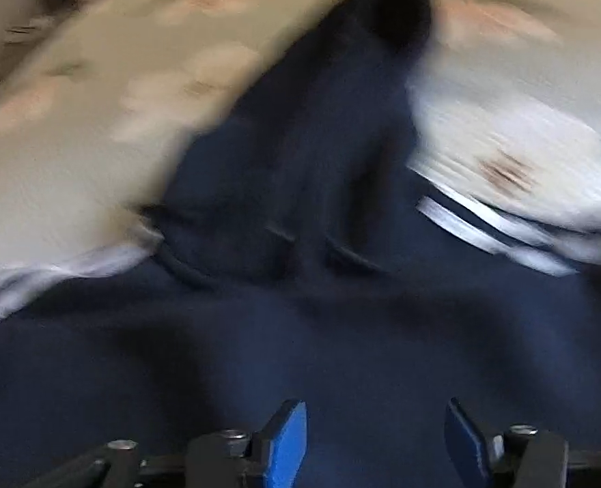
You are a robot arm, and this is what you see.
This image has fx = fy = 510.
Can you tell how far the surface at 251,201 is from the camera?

0.287 m

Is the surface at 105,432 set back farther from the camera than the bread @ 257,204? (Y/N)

not found

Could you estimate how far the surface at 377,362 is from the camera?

0.212 m

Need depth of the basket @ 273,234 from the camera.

not in view

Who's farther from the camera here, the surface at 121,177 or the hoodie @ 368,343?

the surface at 121,177

